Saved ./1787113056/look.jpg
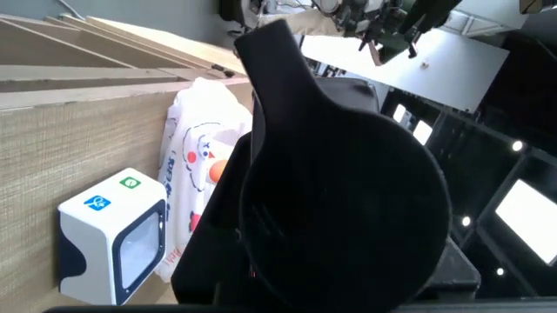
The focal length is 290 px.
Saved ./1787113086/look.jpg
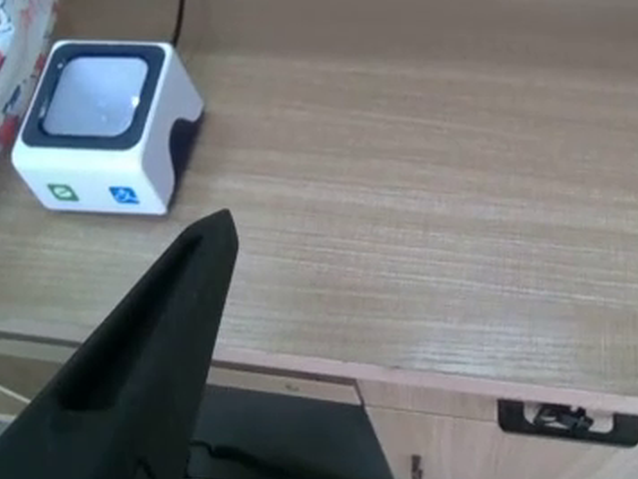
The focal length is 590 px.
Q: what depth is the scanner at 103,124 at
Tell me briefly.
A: It's 1.4 ft away.
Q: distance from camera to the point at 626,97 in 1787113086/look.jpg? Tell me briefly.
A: 1.5 ft, roughly.
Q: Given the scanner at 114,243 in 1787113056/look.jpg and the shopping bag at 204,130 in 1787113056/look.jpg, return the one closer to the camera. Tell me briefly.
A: The scanner is in front.
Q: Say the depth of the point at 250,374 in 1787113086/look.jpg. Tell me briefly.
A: About 1.6 ft.
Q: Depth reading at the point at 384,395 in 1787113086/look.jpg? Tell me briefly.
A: I'd estimate 1.6 ft.
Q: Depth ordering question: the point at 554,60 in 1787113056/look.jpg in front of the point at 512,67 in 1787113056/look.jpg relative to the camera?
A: yes
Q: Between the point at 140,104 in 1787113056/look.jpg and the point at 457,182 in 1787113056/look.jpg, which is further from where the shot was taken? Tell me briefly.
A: The point at 457,182 in 1787113056/look.jpg, by depth.
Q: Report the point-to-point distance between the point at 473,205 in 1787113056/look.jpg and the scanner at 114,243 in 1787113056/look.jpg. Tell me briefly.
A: I'd say 13.5 ft.
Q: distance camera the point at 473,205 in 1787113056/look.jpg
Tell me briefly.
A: 11.3 ft, roughly.
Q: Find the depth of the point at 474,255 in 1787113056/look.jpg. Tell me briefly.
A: Around 10.6 ft.
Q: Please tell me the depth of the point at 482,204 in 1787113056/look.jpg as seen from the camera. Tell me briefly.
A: I'd estimate 10.9 ft.
